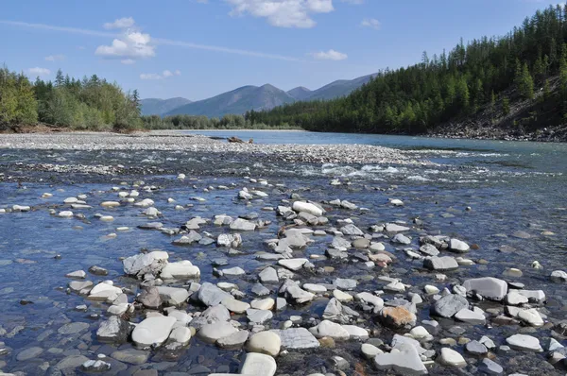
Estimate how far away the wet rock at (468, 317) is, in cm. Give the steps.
Edge pixels: (456, 313), (485, 321)
Real span: about 34.2 cm
Span in the image = sqrt((485 - 456)^2 + (321 - 313)^2) = 30 px
Focal length: about 420 px
Depth = focal length * real span / span in the image = 420 * 34.2 / 30 = 478.8 cm
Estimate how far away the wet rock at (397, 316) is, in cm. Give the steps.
Edge pixels: (381, 317), (416, 316)
Real span: about 37.9 cm
Span in the image = sqrt((416 - 381)^2 + (317 - 316)^2) = 35 px
Depth = focal length * real span / span in the image = 420 * 37.9 / 35 = 454.8 cm
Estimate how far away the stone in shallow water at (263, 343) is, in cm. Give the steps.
Edge pixels: (246, 344), (281, 344)
Real span: about 33.1 cm
Span in the image = 281 - 246 = 35 px
Depth = focal length * real span / span in the image = 420 * 33.1 / 35 = 397.2 cm
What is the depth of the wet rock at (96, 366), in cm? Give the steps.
Edge pixels: (81, 365), (111, 365)
Real span: about 24.8 cm
Span in the image = 111 - 81 = 30 px
Depth = focal length * real span / span in the image = 420 * 24.8 / 30 = 347.2 cm
